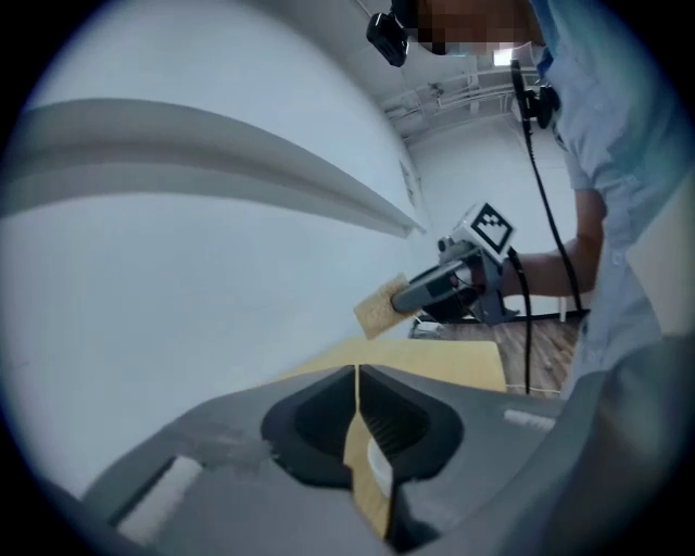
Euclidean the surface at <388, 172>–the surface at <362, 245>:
699 millimetres
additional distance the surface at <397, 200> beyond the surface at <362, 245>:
220 millimetres
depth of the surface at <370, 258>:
1078 millimetres
